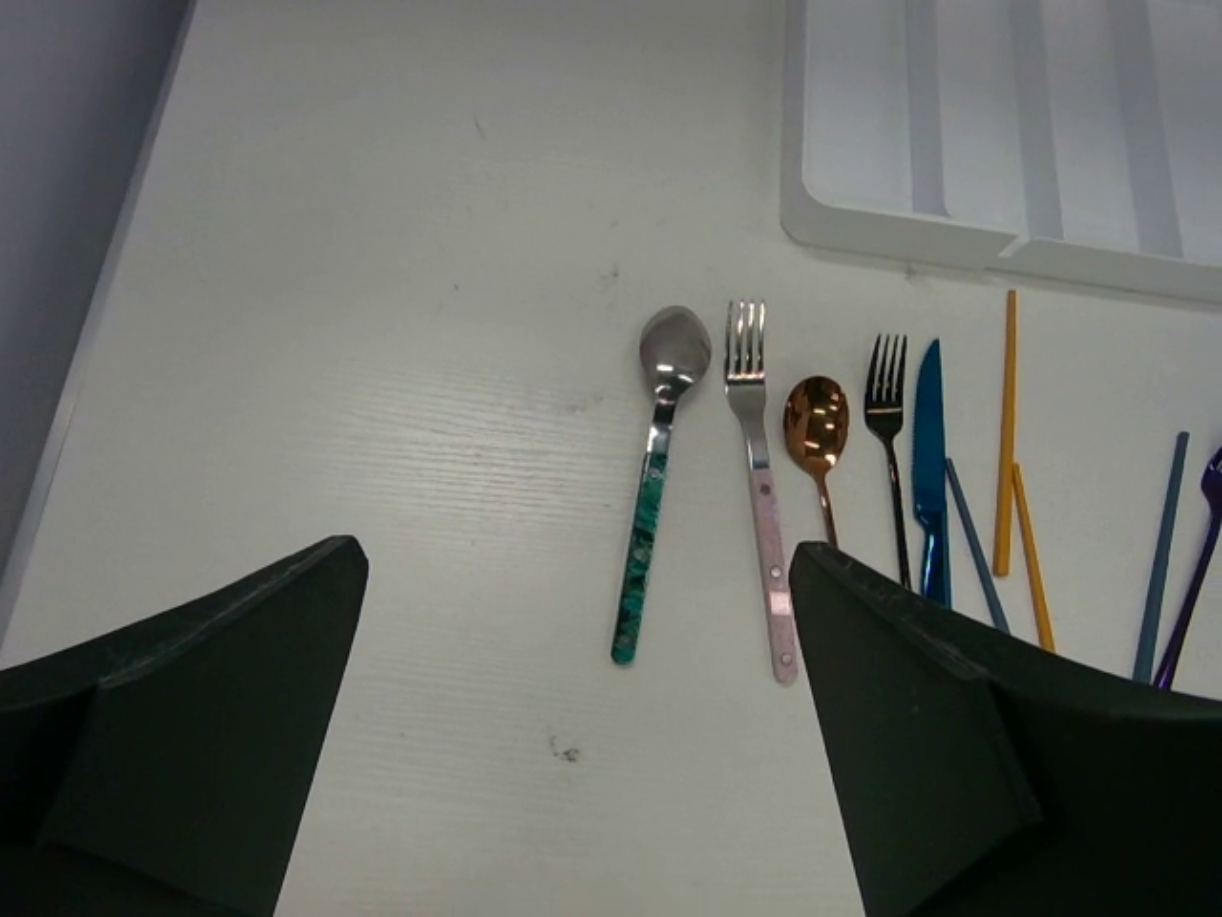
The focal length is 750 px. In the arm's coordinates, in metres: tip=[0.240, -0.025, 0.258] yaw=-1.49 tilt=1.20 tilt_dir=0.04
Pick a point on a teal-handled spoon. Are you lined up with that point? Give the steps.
Teal-handled spoon: at (655, 470)
Spot straight below the gripper: (541, 650)
Error right in the image ≈ 0.060 m
Error up in the image ≈ 0.095 m
Image right, in the arm's axes = (cos(yaw), sin(yaw)) = (cos(-1.49), sin(-1.49)) = (0.081, -0.997)
Image up, in the arm's axes = (-sin(yaw), cos(yaw)) = (0.997, 0.081)
Move = error right × image right + error up × image up = 0.060 × (0.081, -0.997) + 0.095 × (0.997, 0.081) = (0.100, -0.052) m
Goal = tip + move = (0.240, -0.025) + (0.100, -0.052) = (0.340, -0.077) m
Distance to move = √(0.100² + (-0.052)²) = 0.113 m
Lined up (within 0.02 m)? 0.113 ≥ 0.02, so no
